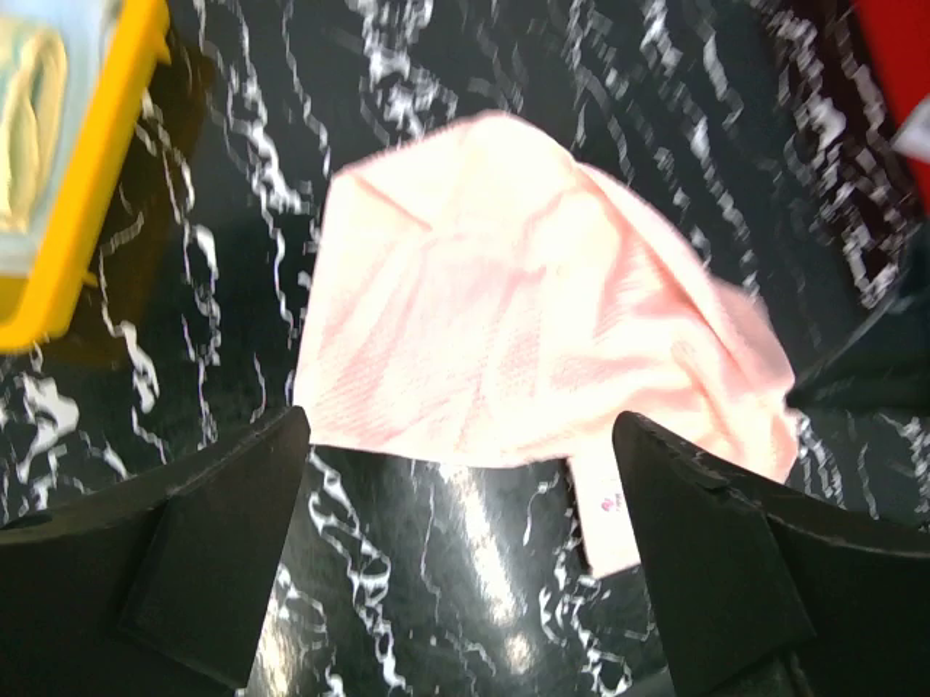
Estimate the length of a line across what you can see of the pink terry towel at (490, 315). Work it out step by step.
True size ≈ 37.6 cm
Edge pixels: (323, 237), (794, 458)
Apparent size = √((794 − 323)² + (458 − 237)²) = 520 px
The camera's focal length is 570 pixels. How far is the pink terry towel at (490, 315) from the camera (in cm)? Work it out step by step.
Depth = focal length × true size / apparent size = 570 × 37.6 / 520 = 41.2 cm
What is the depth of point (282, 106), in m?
0.373
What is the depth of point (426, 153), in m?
0.387
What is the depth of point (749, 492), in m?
0.090
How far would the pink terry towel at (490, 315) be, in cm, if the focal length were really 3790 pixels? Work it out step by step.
Depth = focal length × true size / apparent size = 3790 × 37.6 / 520 = 274.0 cm
